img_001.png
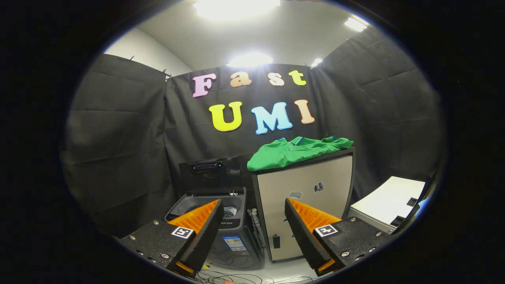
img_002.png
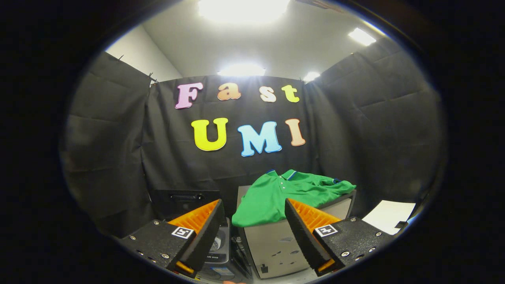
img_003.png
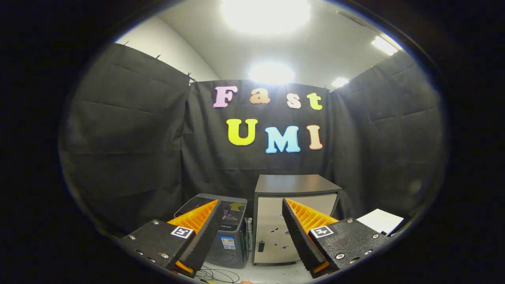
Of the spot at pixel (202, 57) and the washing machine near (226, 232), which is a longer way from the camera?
the spot at pixel (202, 57)

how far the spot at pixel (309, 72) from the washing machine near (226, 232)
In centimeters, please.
about 363.8 centimeters

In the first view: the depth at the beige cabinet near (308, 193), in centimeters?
about 39.4 centimeters

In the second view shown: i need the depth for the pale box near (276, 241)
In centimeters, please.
about 27.1 centimeters

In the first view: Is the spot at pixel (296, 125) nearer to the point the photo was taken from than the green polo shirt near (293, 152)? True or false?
false

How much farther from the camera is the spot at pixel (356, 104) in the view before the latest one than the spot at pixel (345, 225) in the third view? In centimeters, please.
72.5 centimeters

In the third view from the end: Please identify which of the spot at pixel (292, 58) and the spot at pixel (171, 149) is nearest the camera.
the spot at pixel (171, 149)

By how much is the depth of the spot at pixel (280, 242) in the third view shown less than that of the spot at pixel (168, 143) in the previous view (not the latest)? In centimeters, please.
38.7 centimeters

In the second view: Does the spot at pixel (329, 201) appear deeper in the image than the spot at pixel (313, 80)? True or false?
false

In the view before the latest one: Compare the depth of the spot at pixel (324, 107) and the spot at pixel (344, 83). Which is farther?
the spot at pixel (324, 107)

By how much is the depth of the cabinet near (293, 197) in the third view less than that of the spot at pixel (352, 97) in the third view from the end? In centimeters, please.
34.6 centimeters

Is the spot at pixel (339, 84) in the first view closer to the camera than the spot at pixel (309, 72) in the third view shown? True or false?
true

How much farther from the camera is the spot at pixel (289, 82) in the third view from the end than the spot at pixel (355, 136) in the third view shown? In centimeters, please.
24.6 centimeters

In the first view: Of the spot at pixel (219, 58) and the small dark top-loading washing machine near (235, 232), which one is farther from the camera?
the spot at pixel (219, 58)

